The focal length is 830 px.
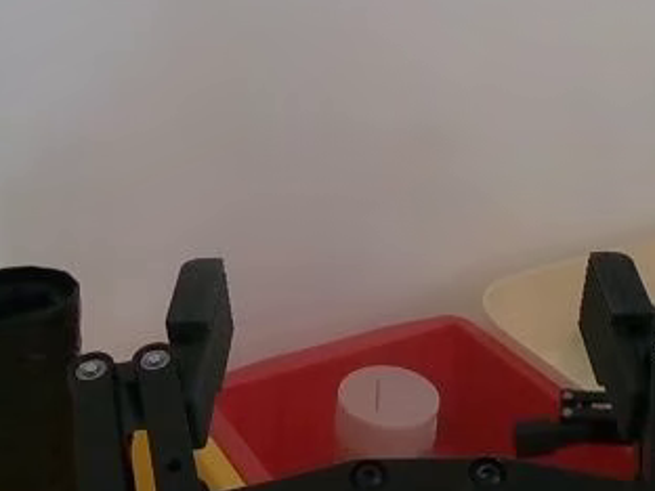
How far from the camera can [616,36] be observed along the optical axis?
54.4cm

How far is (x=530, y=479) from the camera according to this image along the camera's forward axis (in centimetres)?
11.3

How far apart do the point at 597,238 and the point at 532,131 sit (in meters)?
0.132

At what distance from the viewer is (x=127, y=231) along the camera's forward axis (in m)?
0.424

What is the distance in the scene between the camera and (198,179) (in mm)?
436

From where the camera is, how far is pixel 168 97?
1.347 feet

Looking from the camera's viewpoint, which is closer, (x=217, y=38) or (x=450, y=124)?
(x=217, y=38)

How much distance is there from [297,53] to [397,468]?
350 mm

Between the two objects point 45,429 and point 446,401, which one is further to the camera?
point 446,401

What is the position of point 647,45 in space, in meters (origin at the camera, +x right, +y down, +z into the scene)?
(0.224, -0.140, 0.560)

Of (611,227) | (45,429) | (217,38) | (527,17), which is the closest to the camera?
(45,429)

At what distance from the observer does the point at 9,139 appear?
0.377m

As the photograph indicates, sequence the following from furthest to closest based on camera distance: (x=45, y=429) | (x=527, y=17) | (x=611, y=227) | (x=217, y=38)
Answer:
(x=611, y=227) → (x=527, y=17) → (x=217, y=38) → (x=45, y=429)

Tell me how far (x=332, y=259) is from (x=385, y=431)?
0.126 metres

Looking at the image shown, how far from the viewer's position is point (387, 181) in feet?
1.662

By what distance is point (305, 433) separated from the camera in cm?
49.0

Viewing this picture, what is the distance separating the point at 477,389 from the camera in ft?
1.677

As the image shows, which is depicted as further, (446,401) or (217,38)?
(446,401)

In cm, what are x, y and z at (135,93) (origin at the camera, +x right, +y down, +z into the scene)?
(-9.2, -7.3, 40.1)

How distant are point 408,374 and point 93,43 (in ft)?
0.767

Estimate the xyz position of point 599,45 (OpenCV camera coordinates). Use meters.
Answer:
(0.184, -0.135, 0.542)

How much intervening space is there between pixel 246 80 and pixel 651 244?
381 millimetres

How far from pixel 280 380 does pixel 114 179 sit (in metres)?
0.147
